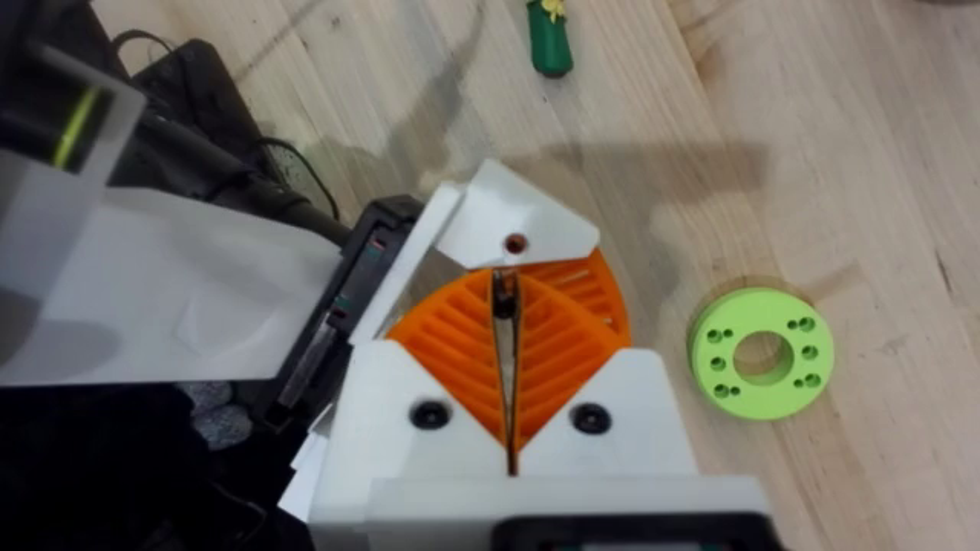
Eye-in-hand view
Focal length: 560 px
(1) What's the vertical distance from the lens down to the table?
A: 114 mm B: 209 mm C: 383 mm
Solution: C
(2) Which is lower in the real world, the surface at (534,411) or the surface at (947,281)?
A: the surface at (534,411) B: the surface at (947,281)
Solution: B
